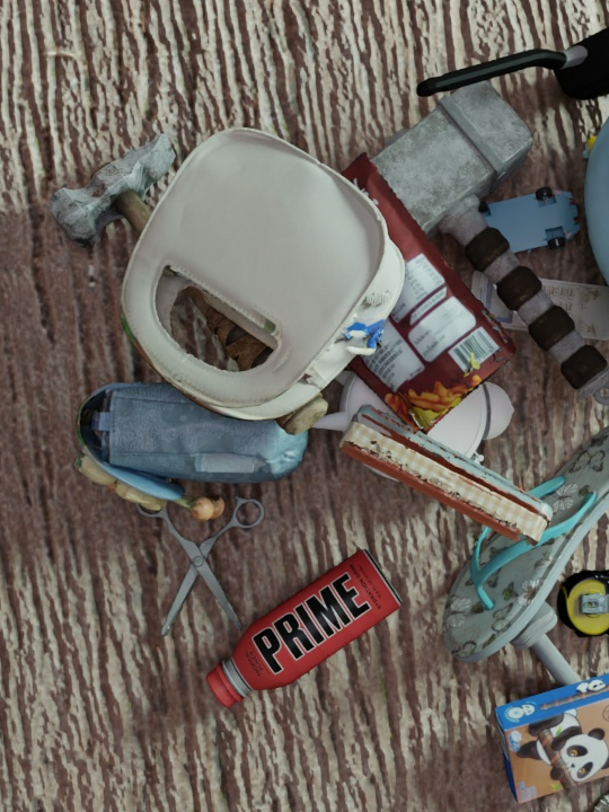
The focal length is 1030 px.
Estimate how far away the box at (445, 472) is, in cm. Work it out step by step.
Endpoints: (349, 425), (546, 530)
Real span ≈ 18.2 cm
Span in the image = sqrt((546 - 349)^2 + (530 - 425)^2) = 223 px
Depth = focal length * real span / span in the image = 1030 * 18.2 / 223 = 84.1 cm
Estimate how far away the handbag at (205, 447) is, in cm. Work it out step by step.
Endpoints: (81, 404), (287, 475)
Real span ≈ 18.3 cm
Span in the image = sqrt((287 - 81)^2 + (475 - 404)^2) = 218 px
Depth = focal length * real span / span in the image = 1030 * 18.3 / 218 = 86.5 cm
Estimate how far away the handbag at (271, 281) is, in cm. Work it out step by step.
Endpoints: (330, 167), (193, 401)
Real span ≈ 20.9 cm
Span in the image = sqrt((330 - 193)^2 + (401 - 167)^2) = 271 px
Depth = focal length * real span / span in the image = 1030 * 20.9 / 271 = 79.4 cm
